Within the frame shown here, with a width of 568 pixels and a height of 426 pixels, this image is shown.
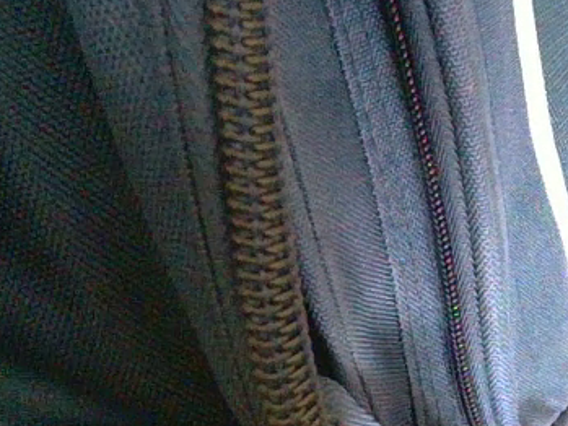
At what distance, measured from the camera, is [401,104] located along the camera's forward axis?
0.338ft

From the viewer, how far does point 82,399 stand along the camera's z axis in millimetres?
82

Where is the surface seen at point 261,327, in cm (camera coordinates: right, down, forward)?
(-0.2, 1.2, 6.7)

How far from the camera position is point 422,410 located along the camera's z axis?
0.119 m

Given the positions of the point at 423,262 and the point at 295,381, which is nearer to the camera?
the point at 295,381

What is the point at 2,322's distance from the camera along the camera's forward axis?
78mm

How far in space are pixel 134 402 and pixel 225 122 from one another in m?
0.044

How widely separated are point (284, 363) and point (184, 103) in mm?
29

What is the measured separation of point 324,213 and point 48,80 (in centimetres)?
4.5

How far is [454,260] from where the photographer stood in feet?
0.360

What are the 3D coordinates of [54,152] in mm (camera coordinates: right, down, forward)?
(-27, -7, 74)

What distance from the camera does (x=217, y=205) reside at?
6.6cm

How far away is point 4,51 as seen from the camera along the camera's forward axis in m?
0.071

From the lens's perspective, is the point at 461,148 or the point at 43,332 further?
the point at 461,148

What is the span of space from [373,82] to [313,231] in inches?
1.01

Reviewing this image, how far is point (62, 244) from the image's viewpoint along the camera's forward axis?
0.077 metres

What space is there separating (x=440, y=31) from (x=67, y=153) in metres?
0.060

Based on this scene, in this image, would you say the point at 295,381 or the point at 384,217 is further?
the point at 384,217

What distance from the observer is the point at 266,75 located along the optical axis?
6.4 cm

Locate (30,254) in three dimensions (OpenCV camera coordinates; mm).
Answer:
(-31, 5, 77)

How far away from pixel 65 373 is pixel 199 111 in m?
0.041
